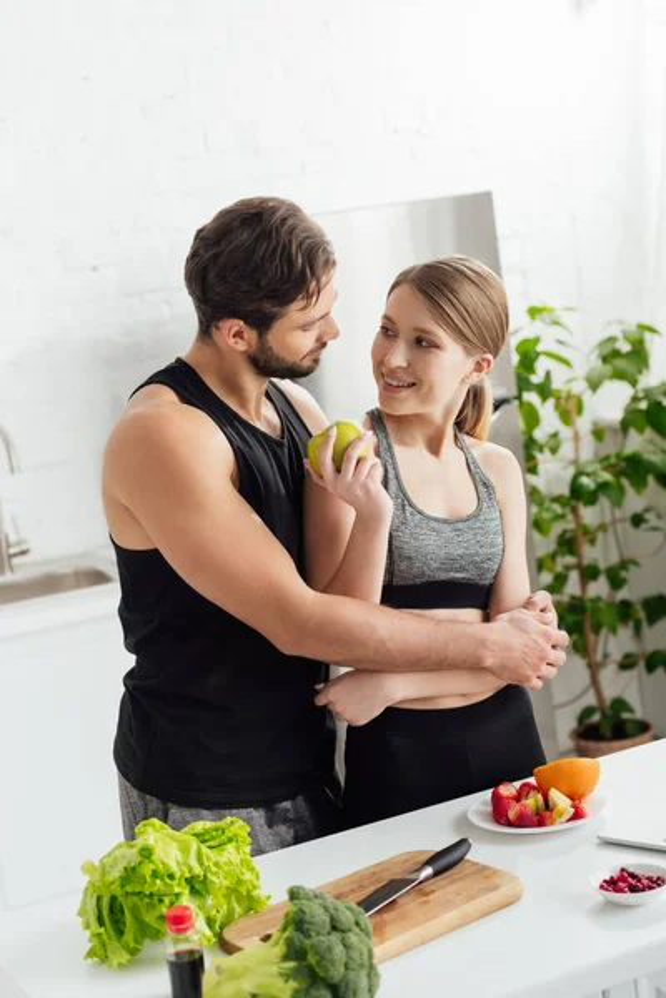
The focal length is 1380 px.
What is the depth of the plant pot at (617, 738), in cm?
397.3
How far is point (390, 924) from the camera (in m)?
1.53
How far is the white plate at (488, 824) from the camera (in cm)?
179.8
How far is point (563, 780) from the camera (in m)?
1.79
